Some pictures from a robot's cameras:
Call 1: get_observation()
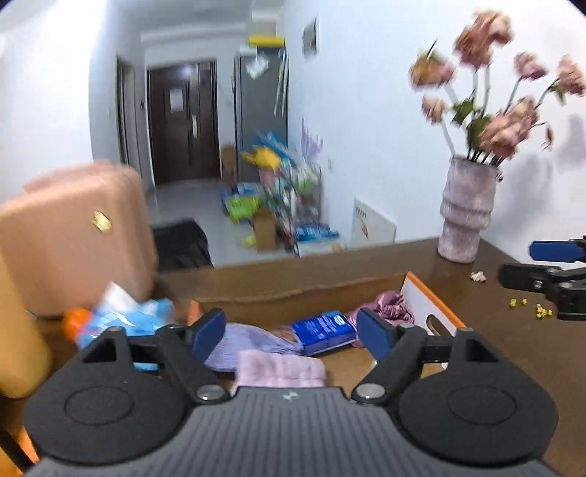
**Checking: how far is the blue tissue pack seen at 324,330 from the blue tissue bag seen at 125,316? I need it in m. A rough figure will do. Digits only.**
0.27

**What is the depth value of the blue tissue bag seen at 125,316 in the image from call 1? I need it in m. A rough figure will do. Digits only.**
0.30

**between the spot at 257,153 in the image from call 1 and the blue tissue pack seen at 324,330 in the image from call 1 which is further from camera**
spot at 257,153 in the image from call 1

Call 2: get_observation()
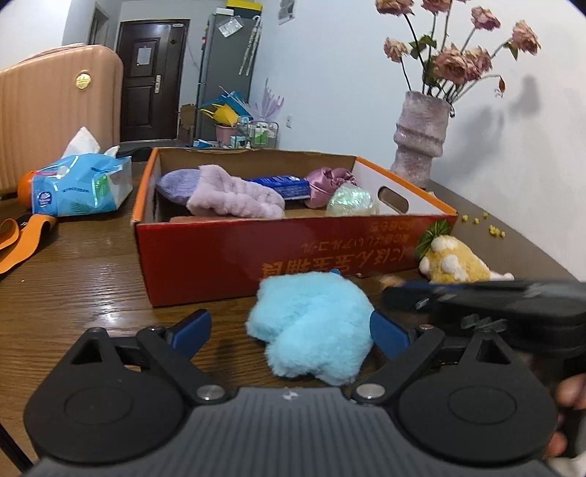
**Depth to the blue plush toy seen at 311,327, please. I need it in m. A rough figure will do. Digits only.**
0.16

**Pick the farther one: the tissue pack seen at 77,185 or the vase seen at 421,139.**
vase

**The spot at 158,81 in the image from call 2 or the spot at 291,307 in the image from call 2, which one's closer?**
spot at 291,307 in the image from call 2

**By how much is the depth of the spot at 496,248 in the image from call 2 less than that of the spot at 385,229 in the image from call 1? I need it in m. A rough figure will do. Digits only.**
0.86

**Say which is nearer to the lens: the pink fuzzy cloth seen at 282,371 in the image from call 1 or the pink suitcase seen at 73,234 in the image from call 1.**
pink fuzzy cloth

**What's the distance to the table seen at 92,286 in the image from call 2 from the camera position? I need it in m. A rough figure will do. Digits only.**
0.18

